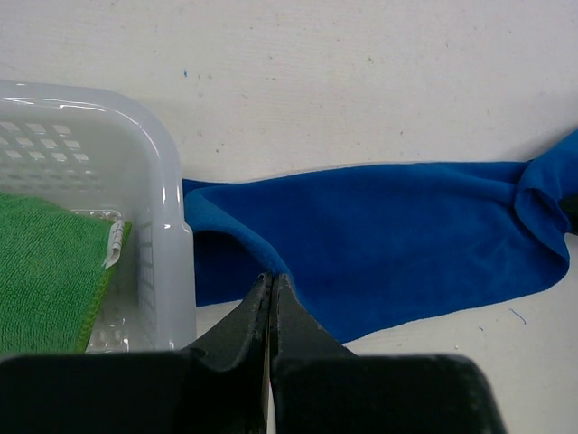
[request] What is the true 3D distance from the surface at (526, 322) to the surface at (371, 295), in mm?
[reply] ~173 mm
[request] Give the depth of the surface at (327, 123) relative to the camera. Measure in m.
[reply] Looks like 0.296 m.
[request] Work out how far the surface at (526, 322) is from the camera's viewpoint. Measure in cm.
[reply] About 33.7 cm from the camera.
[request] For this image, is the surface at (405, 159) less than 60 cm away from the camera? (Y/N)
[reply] Y.
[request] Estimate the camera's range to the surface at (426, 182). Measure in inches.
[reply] The surface at (426, 182) sits about 11.6 in away.
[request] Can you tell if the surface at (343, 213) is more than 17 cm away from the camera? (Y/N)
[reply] Y.
